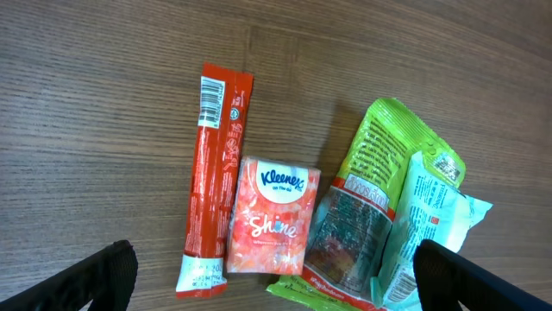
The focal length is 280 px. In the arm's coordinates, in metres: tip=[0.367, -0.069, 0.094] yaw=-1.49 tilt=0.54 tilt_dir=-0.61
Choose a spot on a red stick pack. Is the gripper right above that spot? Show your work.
Red stick pack: pixel (227, 85)
Where the gripper would land: (223, 200)
Error right in the picture ≈ 0.003 m
Error up in the picture ≈ 0.076 m
Picture right, in the arm's axes = (cos(yaw), sin(yaw)) = (cos(-1.49), sin(-1.49)) = (0.081, -0.997)
Picture up, in the arm's axes = (-sin(yaw), cos(yaw)) = (0.997, 0.081)
Move = error right * picture right + error up * picture up = 0.003 * (0.081, -0.997) + 0.076 * (0.997, 0.081) = (0.076, 0.003) m
Goal = tip + move = (0.367, -0.069) + (0.076, 0.003) = (0.443, -0.066) m
Length of the move = sqrt(0.076^2 + 0.003^2) = 0.076 m
Lined up (within 0.02 m)? 0.076 >= 0.02, so no
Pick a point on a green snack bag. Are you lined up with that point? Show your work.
Green snack bag: pixel (354, 217)
Where the gripper would land: (223, 200)
Error right in the picture ≈ 0.094 m
Error up in the picture ≈ -0.017 m
Picture right, in the arm's axes = (cos(yaw), sin(yaw)) = (cos(-1.49), sin(-1.49)) = (0.081, -0.997)
Picture up, in the arm's axes = (-sin(yaw), cos(yaw)) = (0.997, 0.081)
Move = error right * picture right + error up * picture up = 0.094 * (0.081, -0.997) + (-0.017) * (0.997, 0.081) = (-0.009, -0.095) m
Goal = tip + move = (0.367, -0.069) + (-0.009, -0.095) = (0.358, -0.164) m
Length of the move = sqrt((-0.009)^2 + (-0.095)^2) = 0.095 m
Lined up (within 0.02 m)? 0.095 >= 0.02, so no
